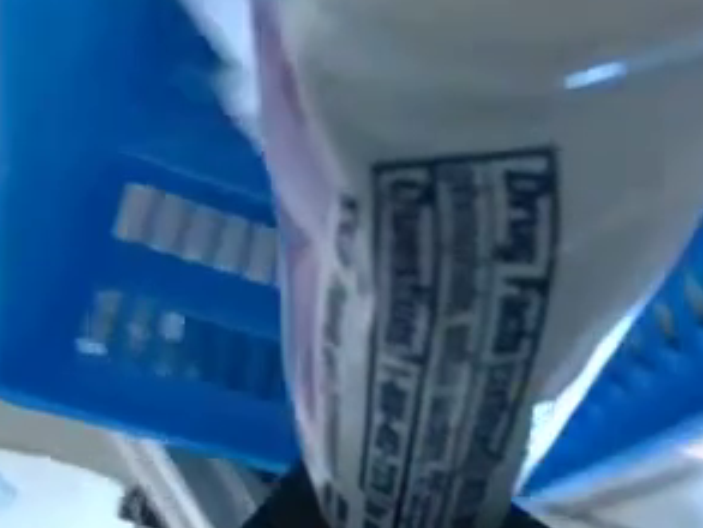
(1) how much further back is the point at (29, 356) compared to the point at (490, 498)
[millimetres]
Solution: 86 mm
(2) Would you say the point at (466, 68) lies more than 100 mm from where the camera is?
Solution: No
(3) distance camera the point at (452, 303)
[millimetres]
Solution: 67 mm
